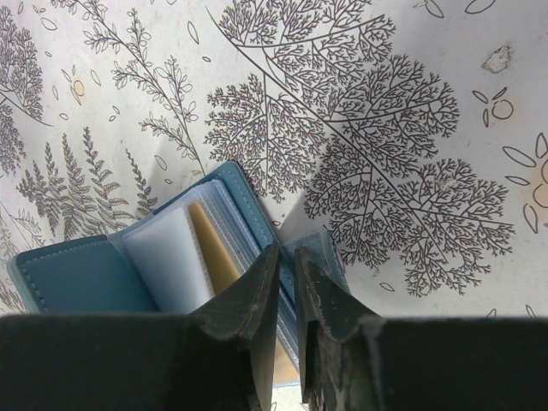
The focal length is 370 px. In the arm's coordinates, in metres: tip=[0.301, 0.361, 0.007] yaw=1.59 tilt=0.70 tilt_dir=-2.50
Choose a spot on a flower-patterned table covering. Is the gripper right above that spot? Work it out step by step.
Flower-patterned table covering: at (430, 123)
Going straight down, the gripper lands at: (289, 252)
Offset right in the picture ≈ 0.049 m
Offset up in the picture ≈ 0.054 m
Picture right, in the arm's axes = (cos(yaw), sin(yaw)) = (cos(1.59), sin(1.59)) = (-0.019, 1.000)
Picture up, in the arm's axes = (-sin(yaw), cos(yaw)) = (-1.000, -0.019)
Move = offset right × picture right + offset up × picture up = 0.049 × (-0.019, 1.000) + 0.054 × (-1.000, -0.019) = (-0.055, 0.048) m
New position = tip + move = (0.301, 0.361) + (-0.055, 0.048) = (0.246, 0.409) m
Length of the move = √((-0.055)² + 0.048²) = 0.073 m
Lined up (within 0.02 m)? 0.073 ≥ 0.02, so no
